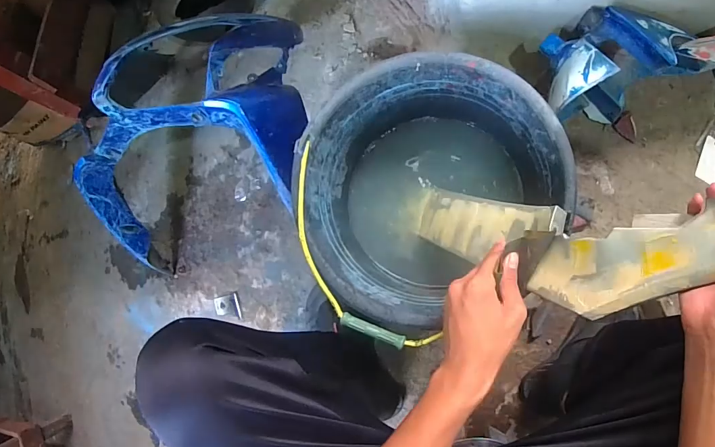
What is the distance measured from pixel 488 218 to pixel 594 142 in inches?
13.61

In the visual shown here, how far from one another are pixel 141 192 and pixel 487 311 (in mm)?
827

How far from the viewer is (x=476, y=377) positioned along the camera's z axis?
345mm

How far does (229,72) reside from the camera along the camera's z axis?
836 mm

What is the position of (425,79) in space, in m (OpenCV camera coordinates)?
(0.082, -0.188, 0.517)

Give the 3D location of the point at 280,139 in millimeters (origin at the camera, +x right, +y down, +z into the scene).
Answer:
(-110, -117, 571)

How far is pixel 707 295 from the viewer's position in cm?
22.6

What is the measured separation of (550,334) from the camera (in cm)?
64.6

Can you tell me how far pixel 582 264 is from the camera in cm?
34.0

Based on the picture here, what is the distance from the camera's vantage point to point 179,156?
85.1 centimetres

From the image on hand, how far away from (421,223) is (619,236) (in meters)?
0.32

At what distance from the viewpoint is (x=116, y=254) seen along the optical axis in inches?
34.22

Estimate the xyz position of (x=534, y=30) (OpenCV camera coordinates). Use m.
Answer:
(0.288, -0.344, 0.623)

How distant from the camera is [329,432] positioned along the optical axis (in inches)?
14.29

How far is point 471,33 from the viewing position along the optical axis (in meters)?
0.62
